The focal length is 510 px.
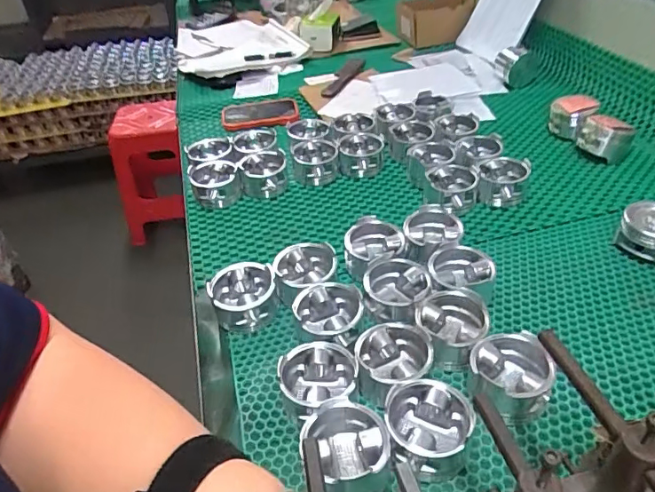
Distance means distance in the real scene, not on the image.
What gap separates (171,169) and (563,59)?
1.59m

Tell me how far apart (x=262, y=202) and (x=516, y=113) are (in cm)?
62.1

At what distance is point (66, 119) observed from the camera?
2.26 metres

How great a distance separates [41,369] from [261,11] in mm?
1578

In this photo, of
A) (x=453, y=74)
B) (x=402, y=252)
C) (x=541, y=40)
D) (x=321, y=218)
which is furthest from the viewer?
(x=453, y=74)

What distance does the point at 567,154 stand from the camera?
922 millimetres

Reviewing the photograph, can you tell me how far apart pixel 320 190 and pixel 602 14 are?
2.494 feet

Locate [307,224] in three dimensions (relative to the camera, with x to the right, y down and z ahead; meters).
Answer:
(-0.031, -0.034, 0.793)

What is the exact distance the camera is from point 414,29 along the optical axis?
55.64 inches

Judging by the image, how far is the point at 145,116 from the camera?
1.88 m

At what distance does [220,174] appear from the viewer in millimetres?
845

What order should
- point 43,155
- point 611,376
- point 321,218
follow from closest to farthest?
point 611,376 → point 321,218 → point 43,155

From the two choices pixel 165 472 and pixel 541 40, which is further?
pixel 541 40

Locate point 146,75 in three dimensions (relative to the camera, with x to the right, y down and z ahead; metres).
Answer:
(-0.797, -0.754, 2.228)

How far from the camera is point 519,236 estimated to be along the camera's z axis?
74.0 centimetres

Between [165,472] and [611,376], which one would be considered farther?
[611,376]

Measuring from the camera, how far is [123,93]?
225.4cm

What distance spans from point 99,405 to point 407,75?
112.4cm

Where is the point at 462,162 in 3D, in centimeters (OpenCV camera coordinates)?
(22.0, -13.6, 82.0)

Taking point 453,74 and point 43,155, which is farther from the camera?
point 43,155

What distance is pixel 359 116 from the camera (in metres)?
0.96

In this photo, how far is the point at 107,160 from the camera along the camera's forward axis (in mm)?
2297

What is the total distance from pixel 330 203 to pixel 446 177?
0.19 meters
